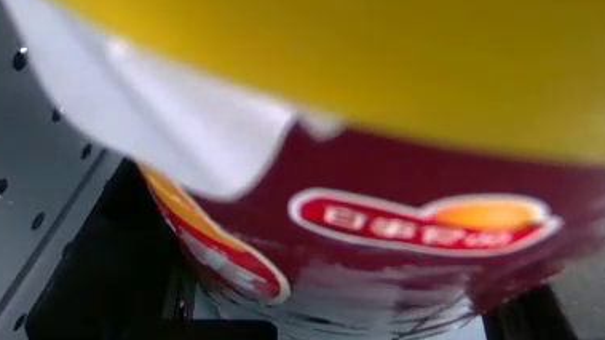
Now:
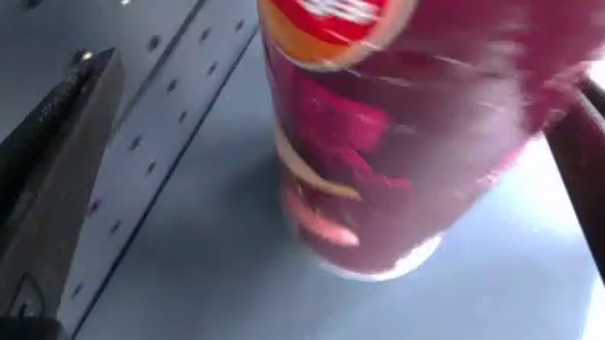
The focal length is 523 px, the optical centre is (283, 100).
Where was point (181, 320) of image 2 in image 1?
out of view
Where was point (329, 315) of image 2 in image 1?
out of view
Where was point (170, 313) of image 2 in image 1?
out of view
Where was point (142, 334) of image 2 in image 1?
out of view
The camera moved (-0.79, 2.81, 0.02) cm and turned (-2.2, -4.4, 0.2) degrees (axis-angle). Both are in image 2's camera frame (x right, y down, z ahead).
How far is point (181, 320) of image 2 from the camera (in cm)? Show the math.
In image 1: out of view, so can't triangulate
Depth ≈ 16.7 cm
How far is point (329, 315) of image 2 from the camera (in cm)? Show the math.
In image 1: out of view, so can't triangulate
Depth ≈ 16.7 cm
